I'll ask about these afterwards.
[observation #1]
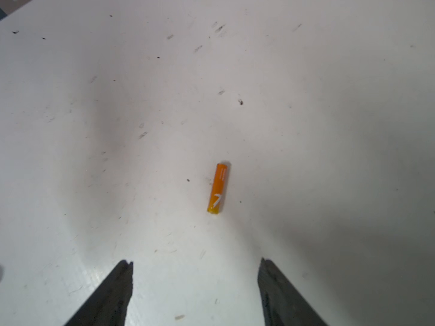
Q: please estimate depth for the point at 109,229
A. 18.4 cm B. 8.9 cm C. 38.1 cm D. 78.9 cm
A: A
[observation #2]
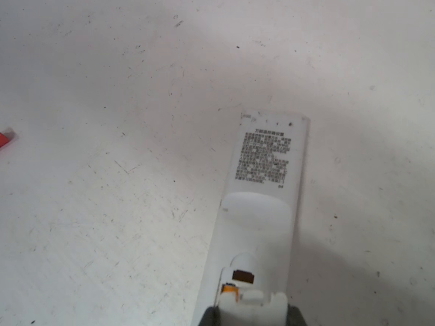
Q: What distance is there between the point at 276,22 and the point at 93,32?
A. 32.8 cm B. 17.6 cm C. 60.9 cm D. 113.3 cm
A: B
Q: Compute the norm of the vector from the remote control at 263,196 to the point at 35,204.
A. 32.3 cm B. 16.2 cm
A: B
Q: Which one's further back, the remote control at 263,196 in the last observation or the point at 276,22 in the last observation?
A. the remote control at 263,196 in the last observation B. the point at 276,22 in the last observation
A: B
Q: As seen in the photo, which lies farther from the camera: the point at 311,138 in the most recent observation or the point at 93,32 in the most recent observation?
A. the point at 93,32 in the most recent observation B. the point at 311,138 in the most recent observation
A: A
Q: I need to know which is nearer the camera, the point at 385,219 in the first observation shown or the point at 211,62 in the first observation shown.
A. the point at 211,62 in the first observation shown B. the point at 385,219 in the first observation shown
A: B
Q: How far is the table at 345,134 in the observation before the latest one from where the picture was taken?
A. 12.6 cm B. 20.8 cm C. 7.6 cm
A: B
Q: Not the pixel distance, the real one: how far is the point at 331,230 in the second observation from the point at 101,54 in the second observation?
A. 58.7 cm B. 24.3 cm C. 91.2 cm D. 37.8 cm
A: B
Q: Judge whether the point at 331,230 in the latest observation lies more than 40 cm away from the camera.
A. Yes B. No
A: B
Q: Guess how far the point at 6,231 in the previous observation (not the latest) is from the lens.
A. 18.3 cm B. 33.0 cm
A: A
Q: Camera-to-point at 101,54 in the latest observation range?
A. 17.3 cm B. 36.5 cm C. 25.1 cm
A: C
